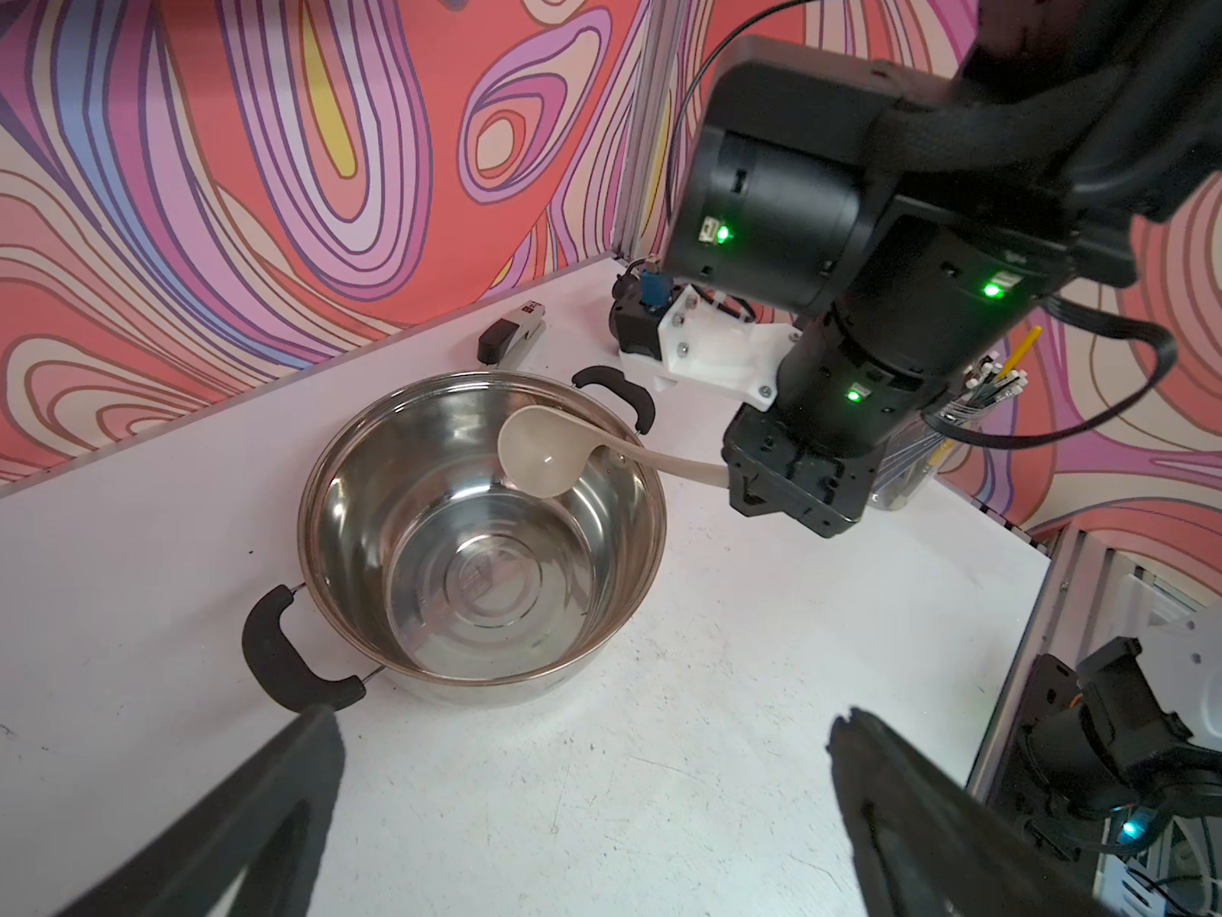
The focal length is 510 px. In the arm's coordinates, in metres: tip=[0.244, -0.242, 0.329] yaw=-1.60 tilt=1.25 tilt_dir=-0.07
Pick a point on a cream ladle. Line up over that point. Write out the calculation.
Cream ladle: at (538, 452)
Where the gripper would land: (521, 915)
Gap right in the image ≈ -0.015 m (measured in the arm's xy plane; from this camera angle, the point appears right of the landing spot)
Gap up in the image ≈ 0.298 m
Image right, in the arm's axes = (cos(yaw), sin(yaw)) = (cos(-1.60), sin(-1.60)) = (-0.029, -1.000)
Image up, in the arm's axes = (-sin(yaw), cos(yaw)) = (1.000, -0.029)
Move = gap right · image right + gap up · image up = -0.015 · (-0.029, -1.000) + 0.298 · (1.000, -0.029) = (0.298, 0.006) m
Goal = tip + move = (0.244, -0.242) + (0.298, 0.006) = (0.542, -0.236) m
Length of the move = √(0.298² + 0.006²) = 0.298 m
Lined up already (within 0.02 m)? 0.298 ≥ 0.02, so no
